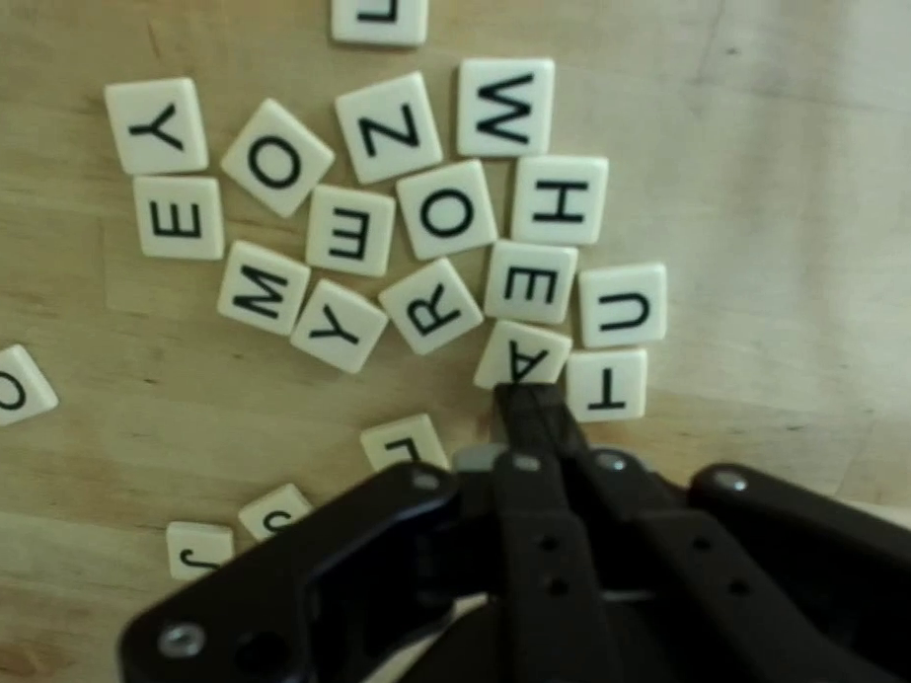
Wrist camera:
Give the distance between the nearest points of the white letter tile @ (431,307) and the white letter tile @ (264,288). 17 mm.
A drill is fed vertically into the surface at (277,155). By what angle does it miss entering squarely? 0°.
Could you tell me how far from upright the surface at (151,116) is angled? 89°.
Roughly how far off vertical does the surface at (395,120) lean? 89°.
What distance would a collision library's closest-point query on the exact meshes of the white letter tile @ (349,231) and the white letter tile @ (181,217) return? 20 mm.
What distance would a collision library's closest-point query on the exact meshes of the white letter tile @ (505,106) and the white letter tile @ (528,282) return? 19 mm.
